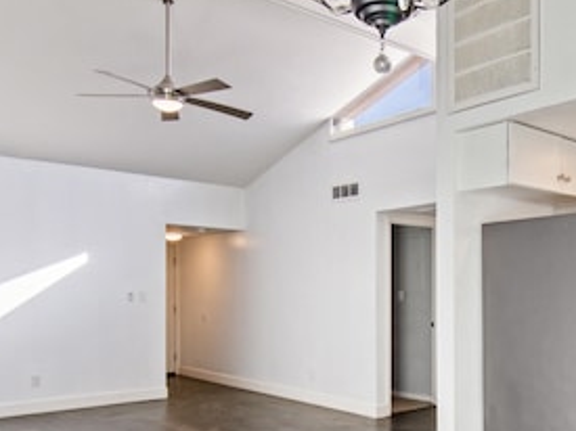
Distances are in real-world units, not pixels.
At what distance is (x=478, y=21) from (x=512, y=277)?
132 centimetres

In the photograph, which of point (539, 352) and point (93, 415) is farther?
point (93, 415)

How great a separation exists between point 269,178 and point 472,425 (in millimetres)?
5719

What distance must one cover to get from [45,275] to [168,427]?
2435 mm

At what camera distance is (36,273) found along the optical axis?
7409mm

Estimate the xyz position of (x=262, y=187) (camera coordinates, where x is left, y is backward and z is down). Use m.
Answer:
(0.29, -8.60, -0.35)

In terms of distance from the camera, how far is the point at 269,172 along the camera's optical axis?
335 inches

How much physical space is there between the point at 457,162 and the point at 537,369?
1172 millimetres

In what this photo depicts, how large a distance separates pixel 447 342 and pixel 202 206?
586 cm

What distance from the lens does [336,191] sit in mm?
7258

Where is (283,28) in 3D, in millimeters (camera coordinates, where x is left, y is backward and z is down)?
(-12, -5675, -1600)

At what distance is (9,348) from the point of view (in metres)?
7.13

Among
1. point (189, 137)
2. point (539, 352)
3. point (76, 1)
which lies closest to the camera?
point (539, 352)

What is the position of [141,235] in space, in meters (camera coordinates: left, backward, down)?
(1.80, -8.16, 0.30)

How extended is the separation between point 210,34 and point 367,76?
1.88 meters

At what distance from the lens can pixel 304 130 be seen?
7.71 metres

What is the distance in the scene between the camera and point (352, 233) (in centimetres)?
693

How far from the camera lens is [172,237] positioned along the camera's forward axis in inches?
400

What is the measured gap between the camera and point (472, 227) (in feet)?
10.8

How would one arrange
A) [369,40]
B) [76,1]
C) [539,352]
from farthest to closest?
[369,40] → [76,1] → [539,352]

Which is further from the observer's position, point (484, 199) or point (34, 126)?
point (34, 126)

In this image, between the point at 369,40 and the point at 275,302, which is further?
the point at 275,302

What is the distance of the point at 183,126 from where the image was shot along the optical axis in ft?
23.5
